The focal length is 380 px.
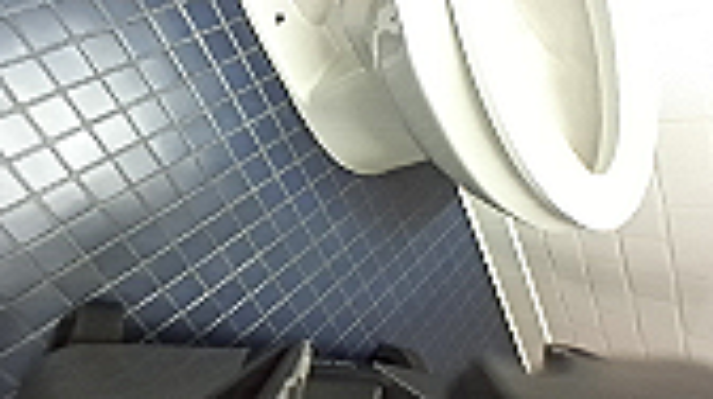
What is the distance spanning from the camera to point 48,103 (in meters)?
0.516

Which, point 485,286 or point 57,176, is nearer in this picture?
point 57,176

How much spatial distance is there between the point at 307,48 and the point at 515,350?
1.059m

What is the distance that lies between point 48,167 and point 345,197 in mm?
489

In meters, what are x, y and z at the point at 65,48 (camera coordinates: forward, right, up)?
(0.525, -0.396, 0.223)

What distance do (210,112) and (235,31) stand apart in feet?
0.489

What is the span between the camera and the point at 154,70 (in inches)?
23.14

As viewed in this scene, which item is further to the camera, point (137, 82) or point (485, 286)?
point (485, 286)

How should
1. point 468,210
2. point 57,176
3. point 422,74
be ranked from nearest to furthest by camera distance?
point 422,74
point 57,176
point 468,210

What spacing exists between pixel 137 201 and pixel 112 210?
0.036 metres

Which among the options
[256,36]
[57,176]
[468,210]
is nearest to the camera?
[57,176]

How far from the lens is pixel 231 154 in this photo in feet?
2.161

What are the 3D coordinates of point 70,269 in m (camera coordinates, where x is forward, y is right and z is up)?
(0.534, -0.397, -0.085)

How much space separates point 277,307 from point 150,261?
0.237 m

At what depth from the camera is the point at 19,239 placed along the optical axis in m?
0.502

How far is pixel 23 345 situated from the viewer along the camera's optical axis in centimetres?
50.9

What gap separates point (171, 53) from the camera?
0.599m

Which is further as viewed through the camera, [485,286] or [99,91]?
[485,286]

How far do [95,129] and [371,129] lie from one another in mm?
416

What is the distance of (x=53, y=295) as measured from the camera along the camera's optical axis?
1.717 ft

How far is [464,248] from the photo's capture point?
101.8 cm

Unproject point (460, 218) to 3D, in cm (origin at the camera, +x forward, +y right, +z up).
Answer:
(100.4, 28.7, -2.5)

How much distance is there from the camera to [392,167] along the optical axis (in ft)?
2.445
